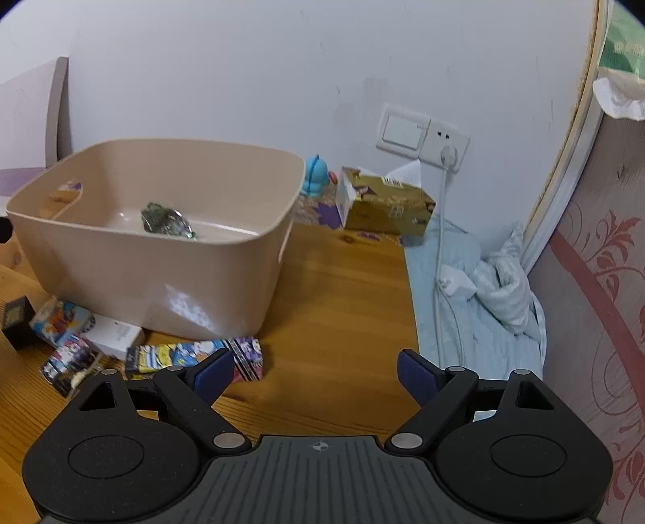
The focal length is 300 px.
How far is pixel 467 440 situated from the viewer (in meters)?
0.054

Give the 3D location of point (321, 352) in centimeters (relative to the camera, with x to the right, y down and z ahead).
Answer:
(0.0, 6.1, 26.4)

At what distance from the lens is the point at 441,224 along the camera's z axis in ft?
1.663

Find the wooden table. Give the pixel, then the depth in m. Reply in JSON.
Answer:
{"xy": [343, 282], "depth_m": 0.341}

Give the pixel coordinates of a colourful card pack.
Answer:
(59,319)

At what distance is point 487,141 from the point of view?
47.3 centimetres

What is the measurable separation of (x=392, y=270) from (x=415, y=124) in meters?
0.302

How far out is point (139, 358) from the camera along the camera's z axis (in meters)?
0.196

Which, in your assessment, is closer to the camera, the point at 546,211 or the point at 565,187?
the point at 565,187

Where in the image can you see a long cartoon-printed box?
(194,357)

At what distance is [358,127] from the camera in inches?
19.75

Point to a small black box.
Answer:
(16, 321)

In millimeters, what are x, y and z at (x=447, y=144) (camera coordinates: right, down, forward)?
(239, -263, 491)

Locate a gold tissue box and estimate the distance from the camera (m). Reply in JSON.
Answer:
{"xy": [387, 206], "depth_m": 0.407}

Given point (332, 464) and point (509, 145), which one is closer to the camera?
point (332, 464)

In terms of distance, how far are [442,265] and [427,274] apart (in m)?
0.030

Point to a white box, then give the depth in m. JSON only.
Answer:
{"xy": [113, 331], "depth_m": 0.215}

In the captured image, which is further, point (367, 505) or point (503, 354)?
point (503, 354)

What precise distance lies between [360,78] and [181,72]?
352 mm

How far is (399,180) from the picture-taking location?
44.2cm

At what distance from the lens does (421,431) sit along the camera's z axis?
61 mm

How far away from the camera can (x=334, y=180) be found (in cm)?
49.7

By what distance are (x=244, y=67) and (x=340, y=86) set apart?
18.4cm
